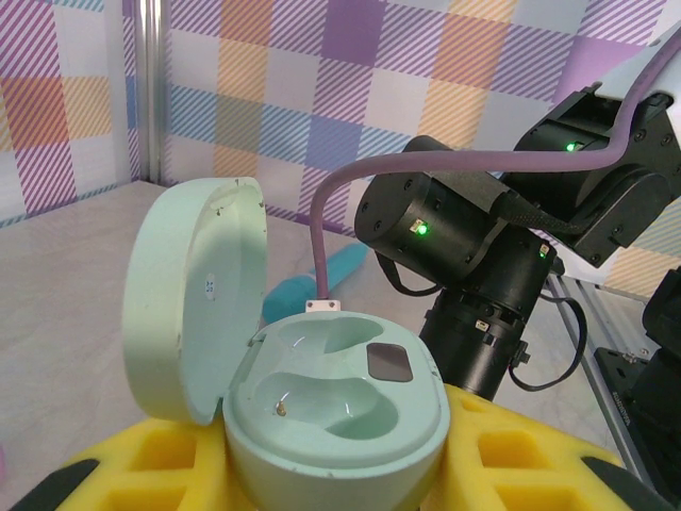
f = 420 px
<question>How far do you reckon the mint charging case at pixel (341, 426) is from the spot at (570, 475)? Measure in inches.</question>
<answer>About 1.4 in.</answer>
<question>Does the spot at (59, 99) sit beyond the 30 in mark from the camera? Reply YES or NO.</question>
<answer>NO.</answer>
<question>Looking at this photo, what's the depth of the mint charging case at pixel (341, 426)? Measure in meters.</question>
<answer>About 0.075 m.</answer>
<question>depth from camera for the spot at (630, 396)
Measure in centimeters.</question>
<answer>About 40.6 cm.</answer>
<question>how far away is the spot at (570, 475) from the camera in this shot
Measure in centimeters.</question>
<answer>About 6.0 cm.</answer>
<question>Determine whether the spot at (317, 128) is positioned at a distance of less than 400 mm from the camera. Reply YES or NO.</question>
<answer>NO.</answer>
